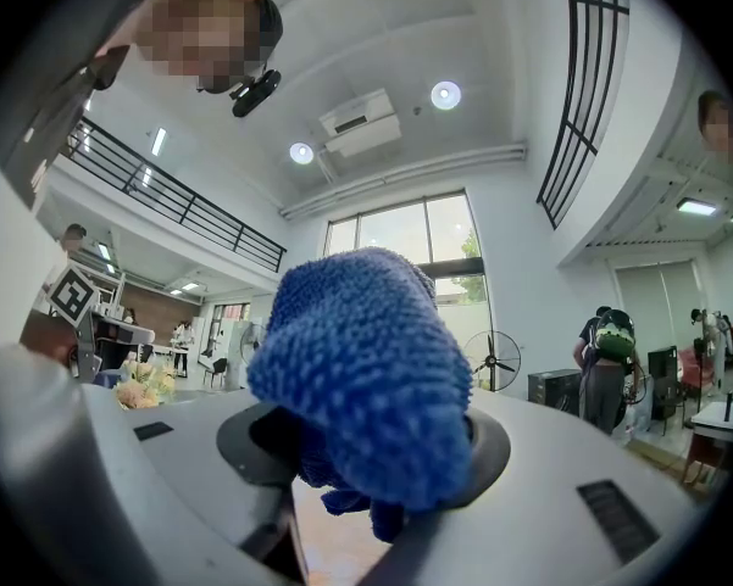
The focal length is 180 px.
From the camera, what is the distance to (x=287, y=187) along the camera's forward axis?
4.83 meters

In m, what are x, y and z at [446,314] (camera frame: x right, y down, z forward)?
(1.375, 0.380, 3.007)

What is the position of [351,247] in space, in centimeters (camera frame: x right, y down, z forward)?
(-34.8, -107.5, 429.5)

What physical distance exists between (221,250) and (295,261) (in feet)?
6.10

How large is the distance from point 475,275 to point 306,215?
15.357ft

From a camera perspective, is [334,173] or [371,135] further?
[334,173]

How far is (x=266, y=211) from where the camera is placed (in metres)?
4.40

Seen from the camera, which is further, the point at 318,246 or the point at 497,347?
the point at 318,246

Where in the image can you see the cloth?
[366,370]

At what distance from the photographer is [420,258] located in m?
3.50

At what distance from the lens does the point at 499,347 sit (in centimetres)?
219.5

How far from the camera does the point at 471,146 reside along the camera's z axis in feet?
10.05

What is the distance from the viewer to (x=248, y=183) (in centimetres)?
377.8

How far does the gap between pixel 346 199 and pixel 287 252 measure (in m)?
2.18

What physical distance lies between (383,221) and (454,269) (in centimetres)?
203.7

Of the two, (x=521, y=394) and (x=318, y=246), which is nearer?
(x=521, y=394)

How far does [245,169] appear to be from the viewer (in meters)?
3.65

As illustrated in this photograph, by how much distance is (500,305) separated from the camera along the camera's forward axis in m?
2.48
